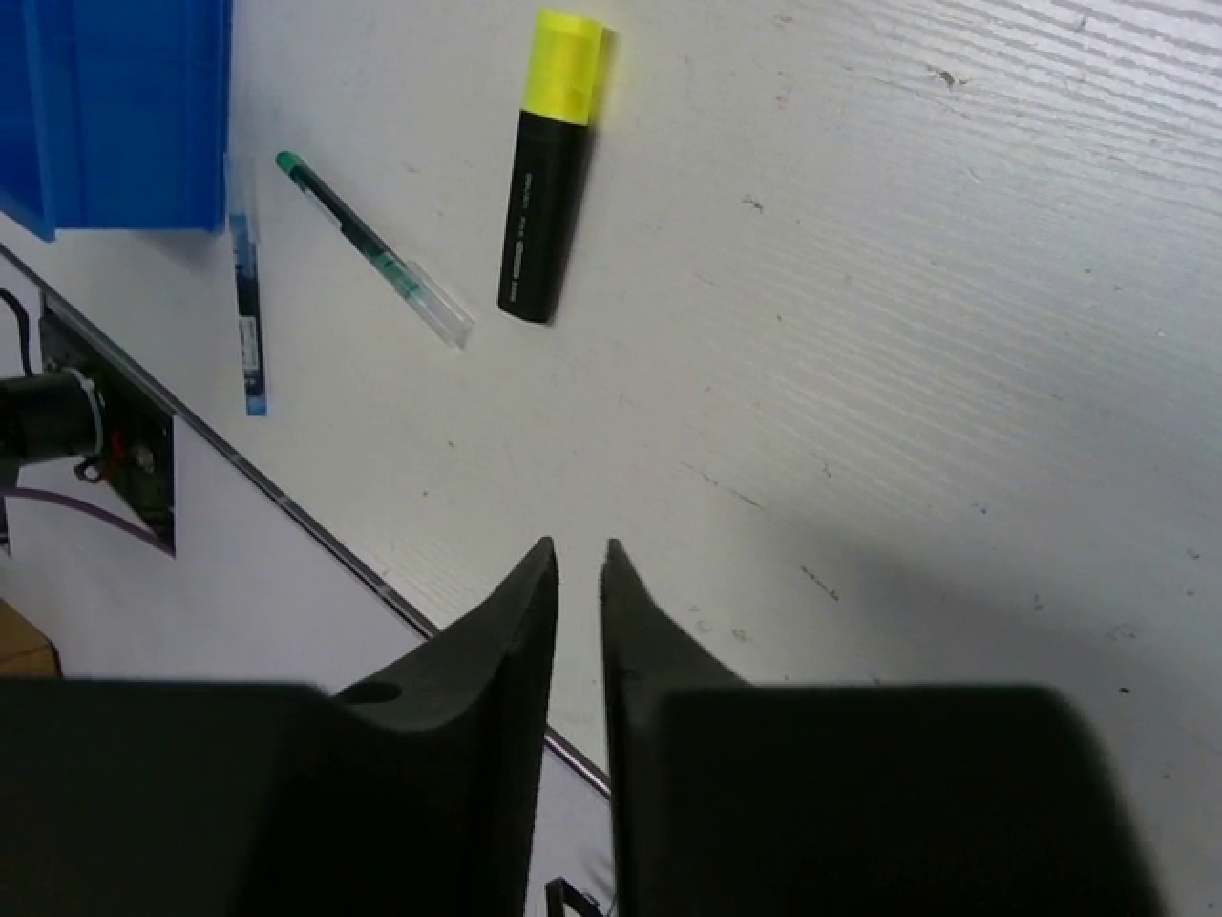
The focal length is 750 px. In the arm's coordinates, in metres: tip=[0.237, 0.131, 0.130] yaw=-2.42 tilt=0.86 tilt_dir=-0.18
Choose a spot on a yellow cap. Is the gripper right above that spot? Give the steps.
Yellow cap: pixel (562, 77)
Going straight down, the gripper lands at: (809, 445)
Gap right in the picture ≈ -0.088 m
Gap up in the picture ≈ 0.118 m
Picture right, in the arm's axes = (cos(yaw), sin(yaw)) = (cos(-2.42), sin(-2.42)) = (-0.751, -0.661)
Picture up, in the arm's axes = (-sin(yaw), cos(yaw)) = (0.661, -0.751)
Move = gap right × picture right + gap up × picture up = -0.088 × (-0.751, -0.661) + 0.118 × (0.661, -0.751) = (0.144, -0.030) m
Goal = tip + move = (0.237, 0.131) + (0.144, -0.030) = (0.381, 0.101) m
Distance to move = √(0.144² + (-0.030)²) = 0.147 m
Lined up (within 0.02 m)? 0.147 ≥ 0.02, so no
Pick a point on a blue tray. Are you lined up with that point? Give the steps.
Blue tray: pixel (111, 85)
Going straight down, the gripper lands at: (809, 445)
Gap right in the picture ≈ -0.321 m
Gap up in the picture ≈ 0.139 m
Picture right, in the arm's axes = (cos(yaw), sin(yaw)) = (cos(-2.42), sin(-2.42)) = (-0.751, -0.661)
Picture up, in the arm's axes = (-sin(yaw), cos(yaw)) = (0.661, -0.751)
Move = gap right × picture right + gap up × picture up = -0.321 × (-0.751, -0.661) + 0.139 × (0.661, -0.751) = (0.333, 0.108) m
Goal = tip + move = (0.237, 0.131) + (0.333, 0.108) = (0.570, 0.239) m
Distance to move = √(0.333² + 0.108²) = 0.350 m
Lined up (within 0.02 m)? 0.350 ≥ 0.02, so no
